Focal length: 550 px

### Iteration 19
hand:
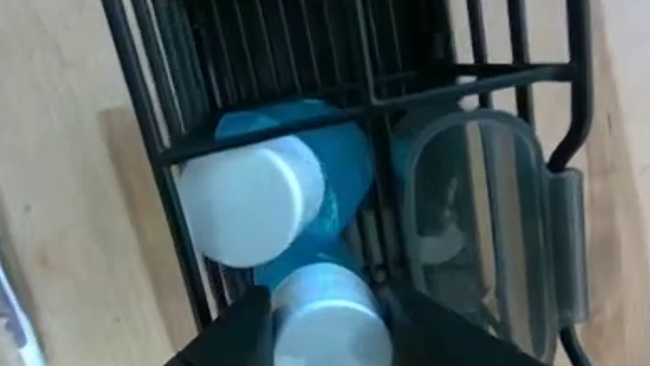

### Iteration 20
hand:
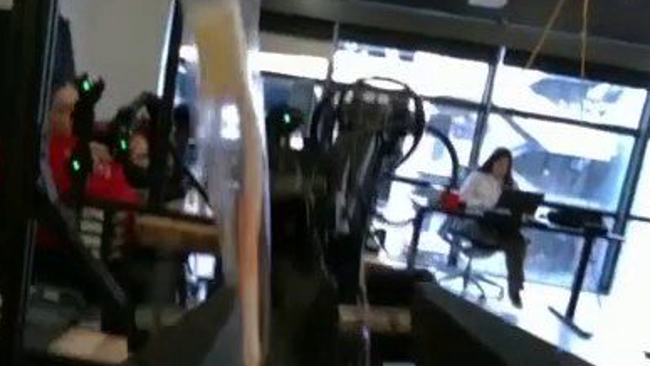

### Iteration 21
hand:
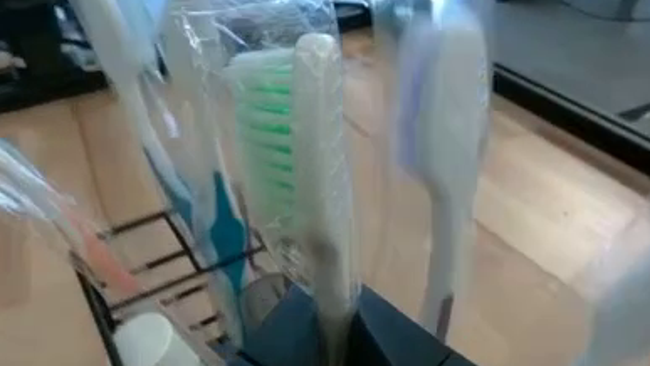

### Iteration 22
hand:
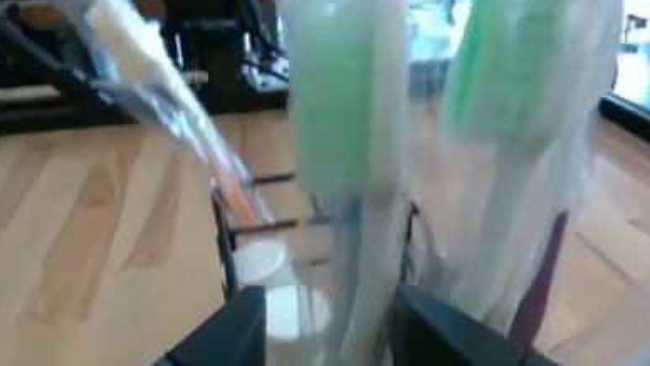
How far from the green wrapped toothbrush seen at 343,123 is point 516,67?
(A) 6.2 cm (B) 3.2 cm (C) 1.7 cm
B
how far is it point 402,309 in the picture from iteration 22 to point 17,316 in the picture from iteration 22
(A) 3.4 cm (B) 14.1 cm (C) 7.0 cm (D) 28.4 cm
D
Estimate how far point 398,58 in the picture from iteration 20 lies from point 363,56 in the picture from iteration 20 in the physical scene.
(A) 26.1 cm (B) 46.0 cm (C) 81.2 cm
A
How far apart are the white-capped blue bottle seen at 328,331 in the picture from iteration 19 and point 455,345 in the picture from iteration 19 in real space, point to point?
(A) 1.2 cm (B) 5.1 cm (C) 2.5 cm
C
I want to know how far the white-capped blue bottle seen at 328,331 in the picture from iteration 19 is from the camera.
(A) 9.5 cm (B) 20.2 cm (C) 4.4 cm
A
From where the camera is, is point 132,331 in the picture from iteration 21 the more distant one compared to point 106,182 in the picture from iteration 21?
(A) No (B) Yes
A
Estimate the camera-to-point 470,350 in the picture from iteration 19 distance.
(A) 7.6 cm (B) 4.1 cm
A
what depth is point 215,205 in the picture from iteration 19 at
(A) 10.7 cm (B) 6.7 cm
A
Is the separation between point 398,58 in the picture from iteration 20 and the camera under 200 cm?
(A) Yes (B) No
B
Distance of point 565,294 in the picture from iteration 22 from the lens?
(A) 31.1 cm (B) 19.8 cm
A
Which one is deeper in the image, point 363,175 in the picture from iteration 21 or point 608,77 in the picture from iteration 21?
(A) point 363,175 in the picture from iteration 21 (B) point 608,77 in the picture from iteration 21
B
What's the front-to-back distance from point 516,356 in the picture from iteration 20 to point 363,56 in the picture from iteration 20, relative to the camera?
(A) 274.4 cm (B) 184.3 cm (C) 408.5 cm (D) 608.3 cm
C
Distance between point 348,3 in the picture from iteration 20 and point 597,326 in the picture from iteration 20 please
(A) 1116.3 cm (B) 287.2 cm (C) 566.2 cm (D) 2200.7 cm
B
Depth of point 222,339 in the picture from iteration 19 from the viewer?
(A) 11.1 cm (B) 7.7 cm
B
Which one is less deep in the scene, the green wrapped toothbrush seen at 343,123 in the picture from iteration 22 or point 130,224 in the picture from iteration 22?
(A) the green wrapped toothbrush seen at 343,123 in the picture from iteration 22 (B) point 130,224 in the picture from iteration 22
A
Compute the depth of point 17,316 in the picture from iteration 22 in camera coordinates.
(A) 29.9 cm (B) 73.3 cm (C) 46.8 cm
A
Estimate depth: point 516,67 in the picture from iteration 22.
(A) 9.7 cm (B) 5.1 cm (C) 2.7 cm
A
